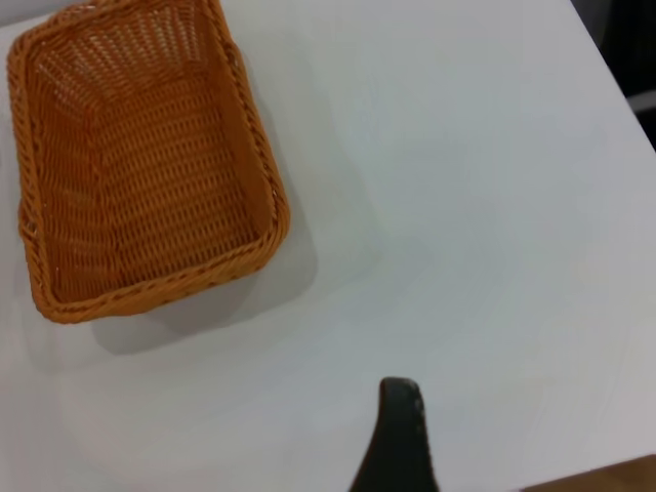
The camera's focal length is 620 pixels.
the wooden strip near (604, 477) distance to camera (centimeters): 43.6
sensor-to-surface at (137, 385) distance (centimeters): 51.1
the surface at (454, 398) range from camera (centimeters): 47.0
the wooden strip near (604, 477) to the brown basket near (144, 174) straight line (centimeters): 45.9
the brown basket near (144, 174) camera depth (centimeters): 59.4
